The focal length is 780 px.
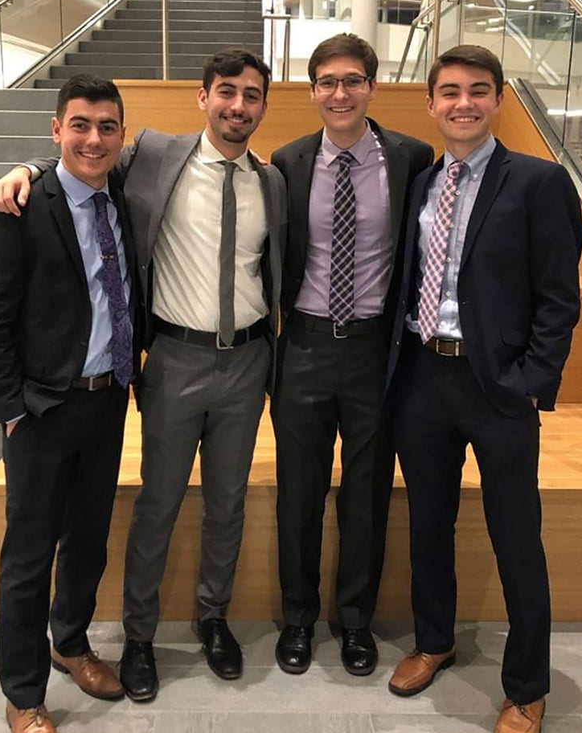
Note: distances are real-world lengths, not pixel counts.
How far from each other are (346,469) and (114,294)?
2.81ft

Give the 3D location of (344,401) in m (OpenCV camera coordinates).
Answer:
(0.15, 0.10, 2.21)

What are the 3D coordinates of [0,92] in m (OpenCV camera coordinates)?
(-1.88, -1.77, 5.05)

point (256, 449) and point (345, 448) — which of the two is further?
point (256, 449)

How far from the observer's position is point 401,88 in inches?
168

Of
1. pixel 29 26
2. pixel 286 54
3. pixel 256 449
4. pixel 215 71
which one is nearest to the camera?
pixel 215 71

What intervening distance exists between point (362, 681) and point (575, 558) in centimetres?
80

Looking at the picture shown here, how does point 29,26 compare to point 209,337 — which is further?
point 29,26

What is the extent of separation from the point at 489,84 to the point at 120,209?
96 centimetres

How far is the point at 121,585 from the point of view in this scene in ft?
8.33

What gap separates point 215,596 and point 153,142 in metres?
1.35

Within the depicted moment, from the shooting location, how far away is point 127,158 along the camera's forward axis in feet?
6.98

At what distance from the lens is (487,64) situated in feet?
6.16

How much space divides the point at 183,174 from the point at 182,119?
94.3 inches

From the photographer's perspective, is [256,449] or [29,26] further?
[29,26]

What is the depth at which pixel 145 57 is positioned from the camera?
6.85 m

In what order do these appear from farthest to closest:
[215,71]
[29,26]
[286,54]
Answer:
[29,26]
[286,54]
[215,71]

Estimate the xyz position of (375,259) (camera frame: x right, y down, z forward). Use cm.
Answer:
(23, -30, 217)

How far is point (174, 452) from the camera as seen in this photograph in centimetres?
215

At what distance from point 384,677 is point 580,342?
1616 millimetres

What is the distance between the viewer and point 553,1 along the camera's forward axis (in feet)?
14.5

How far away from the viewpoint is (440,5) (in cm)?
503

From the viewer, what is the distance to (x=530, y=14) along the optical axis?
187 inches
